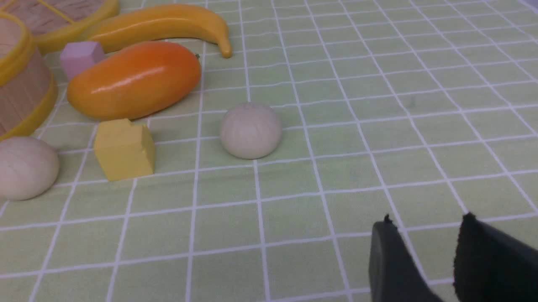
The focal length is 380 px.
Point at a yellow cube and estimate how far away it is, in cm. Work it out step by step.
Position in the image: (124, 145)
Edge pixels: (119, 119), (129, 178)
Apparent size = √((129 − 119)² + (178 − 119)²) = 60 px
Real size ≈ 4.8 cm
Distance from the camera = focal length × real size / apparent size = 380 × 4.8 / 60 = 30.4 cm
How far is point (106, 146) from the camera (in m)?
0.289
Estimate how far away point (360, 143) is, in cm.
33.0
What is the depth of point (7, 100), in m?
0.334
